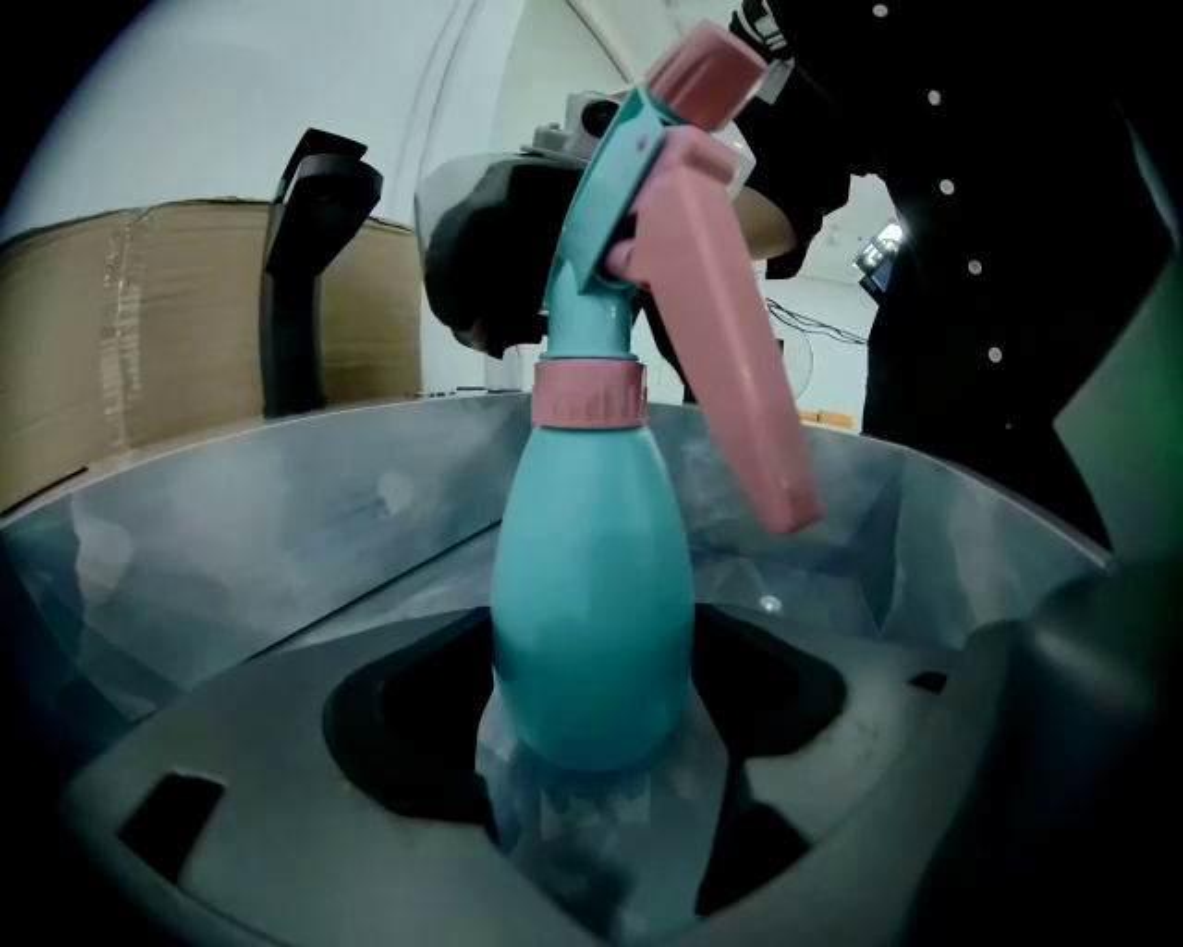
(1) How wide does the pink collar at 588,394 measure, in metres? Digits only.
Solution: 0.015
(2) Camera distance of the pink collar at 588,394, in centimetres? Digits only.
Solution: 6.0
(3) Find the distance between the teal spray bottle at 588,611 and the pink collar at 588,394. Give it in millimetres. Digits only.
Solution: 49
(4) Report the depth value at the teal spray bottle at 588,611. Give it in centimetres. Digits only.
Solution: 5.9
